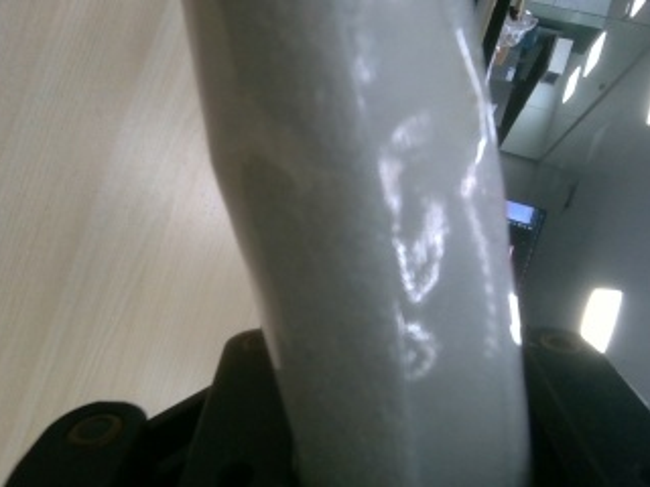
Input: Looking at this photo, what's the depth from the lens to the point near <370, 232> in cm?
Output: Approximately 5.6 cm.
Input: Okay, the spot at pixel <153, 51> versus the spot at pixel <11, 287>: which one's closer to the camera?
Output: The spot at pixel <11, 287>.
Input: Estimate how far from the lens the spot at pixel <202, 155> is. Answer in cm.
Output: Approximately 33.5 cm.
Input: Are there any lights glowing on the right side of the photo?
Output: Yes, there are several.
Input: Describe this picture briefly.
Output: A close-up of a shiny, pale grey object between dark gripper parts, with a light wood-grain surface on the left and a room with lights on the right.
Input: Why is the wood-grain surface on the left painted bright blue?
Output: It isn't blue; the wood-grain surface is light beige.
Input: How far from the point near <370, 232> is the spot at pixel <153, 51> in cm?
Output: Approximately 24.6 cm.
